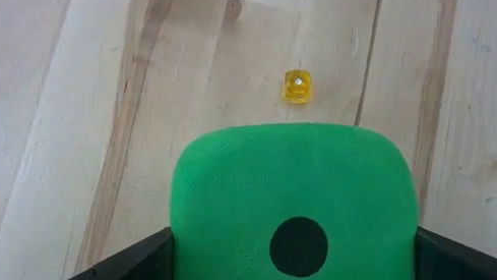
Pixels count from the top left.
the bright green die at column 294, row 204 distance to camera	97 millimeters
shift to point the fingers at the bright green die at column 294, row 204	1 millimeter left, 16 millimeters up
